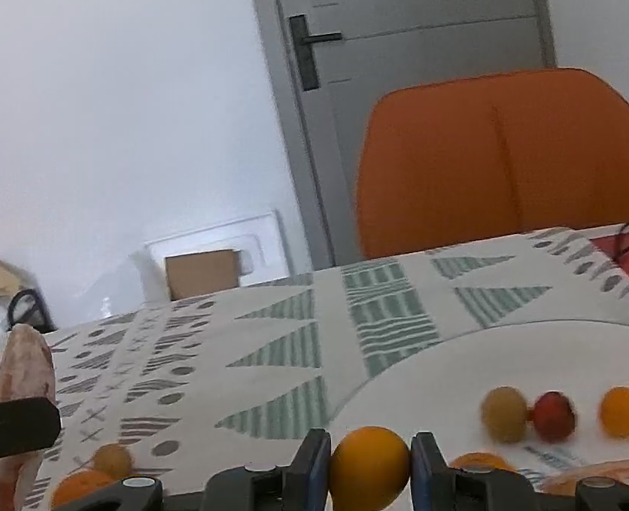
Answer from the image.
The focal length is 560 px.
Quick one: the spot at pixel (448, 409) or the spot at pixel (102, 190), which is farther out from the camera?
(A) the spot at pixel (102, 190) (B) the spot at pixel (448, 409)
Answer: (A)
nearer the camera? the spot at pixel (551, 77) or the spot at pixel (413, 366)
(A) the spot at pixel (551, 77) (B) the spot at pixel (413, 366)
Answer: (B)
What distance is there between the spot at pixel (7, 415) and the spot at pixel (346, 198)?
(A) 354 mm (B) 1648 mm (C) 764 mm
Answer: (B)
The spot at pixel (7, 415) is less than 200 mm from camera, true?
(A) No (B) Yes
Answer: (B)
